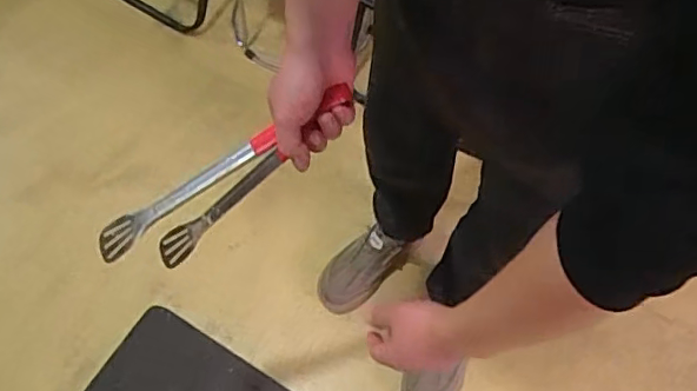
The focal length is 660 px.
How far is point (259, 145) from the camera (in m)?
0.690
